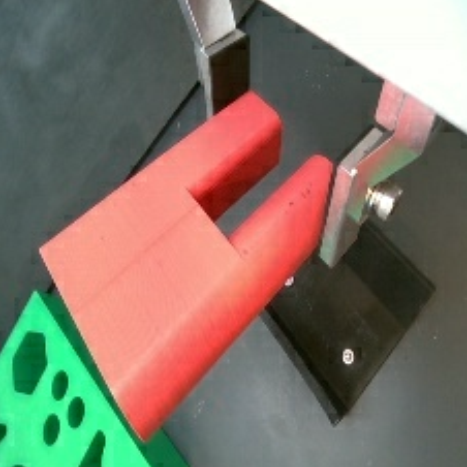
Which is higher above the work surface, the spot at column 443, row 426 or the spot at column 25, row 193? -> The one that's higher is the spot at column 25, row 193.
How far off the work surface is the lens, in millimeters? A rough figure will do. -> The camera is 306 mm above the work surface.
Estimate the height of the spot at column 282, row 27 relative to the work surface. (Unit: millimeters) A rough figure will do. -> Relative to the work surface, the height of the spot at column 282, row 27 is 0 mm.
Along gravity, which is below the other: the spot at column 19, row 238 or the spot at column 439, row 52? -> Of the spot at column 19, row 238 and the spot at column 439, row 52, the spot at column 19, row 238 is lower.
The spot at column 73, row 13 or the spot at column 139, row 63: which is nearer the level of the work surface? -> Of the spot at column 73, row 13 and the spot at column 139, row 63, the spot at column 139, row 63 is lower.
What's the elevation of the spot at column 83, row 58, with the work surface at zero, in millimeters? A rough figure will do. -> Relative to the work surface, the height of the spot at column 83, row 58 is 85 mm.
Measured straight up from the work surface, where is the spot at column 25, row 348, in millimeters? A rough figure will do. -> The spot at column 25, row 348 is 41 mm above the work surface.
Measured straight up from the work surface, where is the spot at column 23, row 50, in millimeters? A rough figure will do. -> The spot at column 23, row 50 is 118 mm above the work surface.
